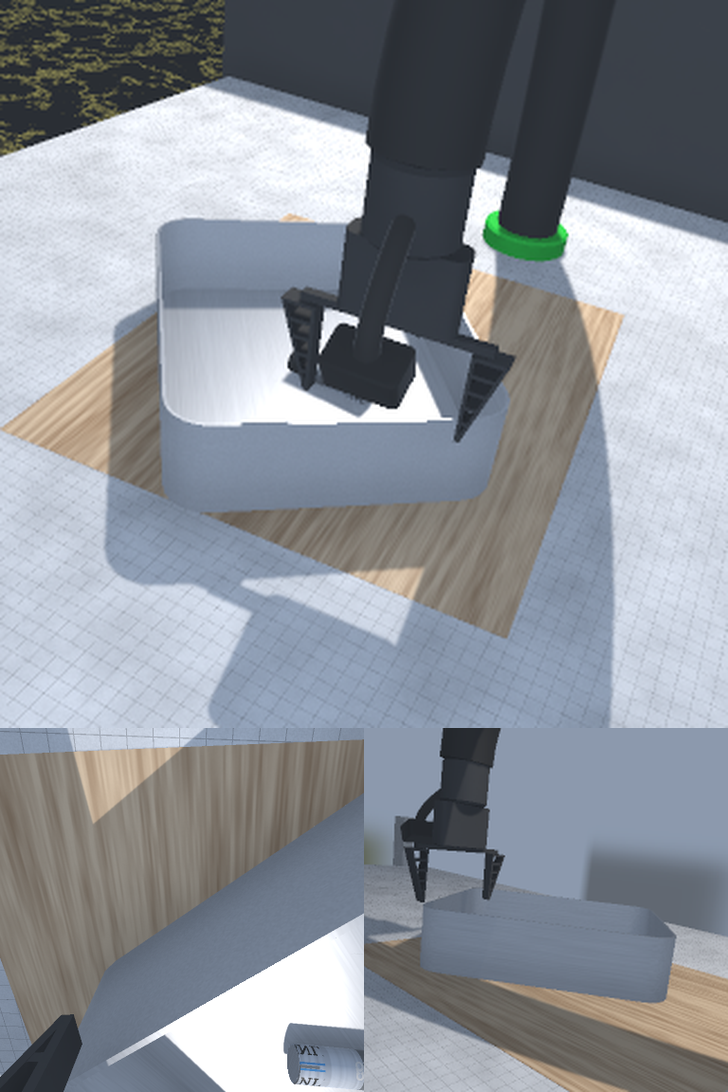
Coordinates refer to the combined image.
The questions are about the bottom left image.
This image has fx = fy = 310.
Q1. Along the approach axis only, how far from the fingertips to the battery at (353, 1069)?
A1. Something like 1.8 inches.

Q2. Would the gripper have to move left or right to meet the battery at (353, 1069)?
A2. Hmm, right.

